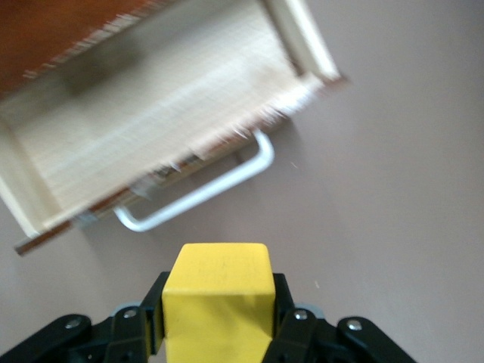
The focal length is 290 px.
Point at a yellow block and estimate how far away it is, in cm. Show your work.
Location: (219, 291)
Opposite edges: (162, 302), (274, 302)
Size in pixels = 274 - 162 = 112 px
True size ≈ 4.8 cm
Distance from the camera = focal length * true size / size in pixels = 290 * 4.8 / 112 = 12.4 cm
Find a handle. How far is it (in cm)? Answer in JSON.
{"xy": [261, 162], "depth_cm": 28.7}
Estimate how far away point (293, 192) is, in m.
0.438
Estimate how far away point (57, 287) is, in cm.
45.4
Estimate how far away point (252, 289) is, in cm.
13.0
